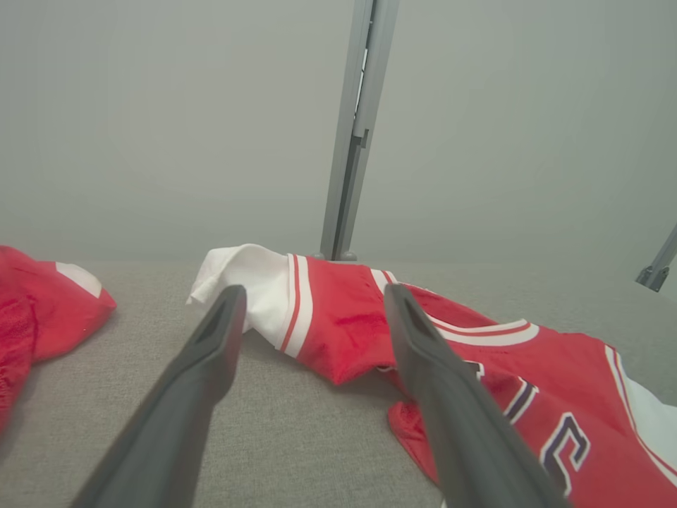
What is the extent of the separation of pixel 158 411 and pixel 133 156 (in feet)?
2.014

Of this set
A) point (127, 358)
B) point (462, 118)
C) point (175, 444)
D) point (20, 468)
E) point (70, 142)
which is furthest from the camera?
point (462, 118)

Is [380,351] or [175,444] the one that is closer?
[175,444]

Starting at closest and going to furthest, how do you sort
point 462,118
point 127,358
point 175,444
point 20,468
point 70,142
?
point 175,444, point 20,468, point 127,358, point 70,142, point 462,118

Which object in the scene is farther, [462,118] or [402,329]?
[462,118]

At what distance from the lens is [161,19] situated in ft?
1.571

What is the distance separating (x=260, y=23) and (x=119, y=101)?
0.825 ft

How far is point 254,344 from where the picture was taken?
0.267 metres

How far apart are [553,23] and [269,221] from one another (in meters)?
0.641

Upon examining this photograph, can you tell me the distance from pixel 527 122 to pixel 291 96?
1.581 ft

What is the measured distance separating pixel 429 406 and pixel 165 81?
2.006 feet

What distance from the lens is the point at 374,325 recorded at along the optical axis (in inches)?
10.52

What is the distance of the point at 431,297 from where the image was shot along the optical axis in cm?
29.2

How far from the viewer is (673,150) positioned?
2.740 ft

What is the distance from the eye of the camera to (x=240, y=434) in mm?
199

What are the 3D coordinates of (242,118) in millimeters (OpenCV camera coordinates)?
(-162, -229, 575)

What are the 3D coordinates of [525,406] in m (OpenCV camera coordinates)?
(0.099, 0.081, 0.189)

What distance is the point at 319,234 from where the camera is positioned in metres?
0.719

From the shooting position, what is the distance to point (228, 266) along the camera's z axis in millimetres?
224

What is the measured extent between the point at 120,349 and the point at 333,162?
49.9 cm

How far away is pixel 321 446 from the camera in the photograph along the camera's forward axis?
20.1cm

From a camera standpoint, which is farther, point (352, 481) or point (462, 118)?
point (462, 118)

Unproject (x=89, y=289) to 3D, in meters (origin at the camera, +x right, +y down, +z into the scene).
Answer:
(-0.199, 0.029, 0.265)
